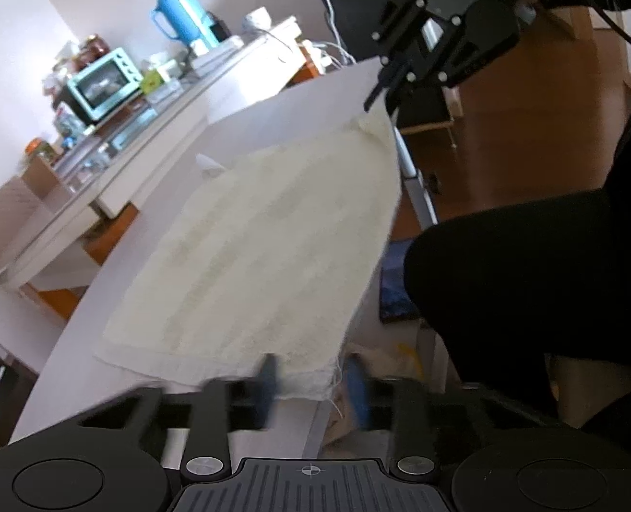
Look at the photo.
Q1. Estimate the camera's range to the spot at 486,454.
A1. Approx. 5.6 cm.

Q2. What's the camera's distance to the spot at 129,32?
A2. Approx. 149.8 cm.

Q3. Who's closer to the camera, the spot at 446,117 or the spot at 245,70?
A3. The spot at 245,70.

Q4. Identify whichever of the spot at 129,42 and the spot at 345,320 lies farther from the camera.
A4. The spot at 129,42.

